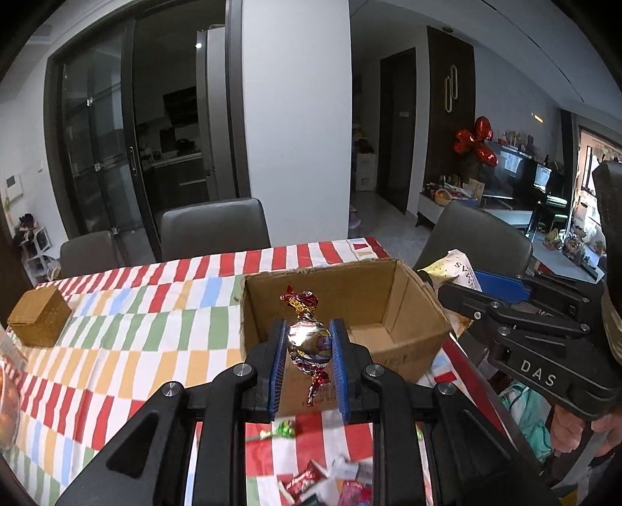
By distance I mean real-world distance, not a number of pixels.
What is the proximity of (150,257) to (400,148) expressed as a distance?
2929 mm

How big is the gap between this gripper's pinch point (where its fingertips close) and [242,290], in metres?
0.175

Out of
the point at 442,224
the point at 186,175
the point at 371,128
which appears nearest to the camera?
the point at 442,224

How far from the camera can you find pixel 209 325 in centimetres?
42.7

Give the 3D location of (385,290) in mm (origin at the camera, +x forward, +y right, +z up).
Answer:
(368, 124, -41)

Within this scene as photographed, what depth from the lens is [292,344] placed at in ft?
0.350

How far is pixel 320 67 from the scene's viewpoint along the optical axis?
3.120 feet

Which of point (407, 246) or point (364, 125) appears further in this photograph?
point (364, 125)

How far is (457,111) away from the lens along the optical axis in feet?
5.620

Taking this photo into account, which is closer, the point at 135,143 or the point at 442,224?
the point at 442,224

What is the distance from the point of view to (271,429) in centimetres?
26.6

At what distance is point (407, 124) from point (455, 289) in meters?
2.910

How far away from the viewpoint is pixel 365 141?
3.243m

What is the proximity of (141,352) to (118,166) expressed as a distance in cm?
143.7

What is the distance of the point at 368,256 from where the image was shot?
62.0 centimetres

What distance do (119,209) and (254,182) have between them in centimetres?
102.6

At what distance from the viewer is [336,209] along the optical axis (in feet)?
4.774

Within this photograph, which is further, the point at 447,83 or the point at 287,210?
the point at 447,83

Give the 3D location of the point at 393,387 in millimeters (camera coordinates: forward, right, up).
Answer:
(65, 27, -39)

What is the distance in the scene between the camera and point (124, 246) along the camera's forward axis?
1431 millimetres

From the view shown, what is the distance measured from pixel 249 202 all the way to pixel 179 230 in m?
0.251

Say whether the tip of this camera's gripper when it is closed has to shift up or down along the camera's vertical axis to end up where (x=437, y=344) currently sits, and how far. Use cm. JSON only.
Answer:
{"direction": "down", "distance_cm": 5.6}

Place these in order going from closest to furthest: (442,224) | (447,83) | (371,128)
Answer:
(442,224) < (447,83) < (371,128)

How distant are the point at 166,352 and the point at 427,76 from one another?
2786 mm

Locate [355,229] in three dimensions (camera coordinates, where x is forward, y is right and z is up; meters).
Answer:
(2.020, 0.408, 0.301)

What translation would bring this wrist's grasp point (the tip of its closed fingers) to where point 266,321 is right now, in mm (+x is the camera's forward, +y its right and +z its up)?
(226, -63, -52)

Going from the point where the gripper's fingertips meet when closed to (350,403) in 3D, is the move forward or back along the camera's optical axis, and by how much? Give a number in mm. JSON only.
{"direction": "back", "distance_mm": 66}
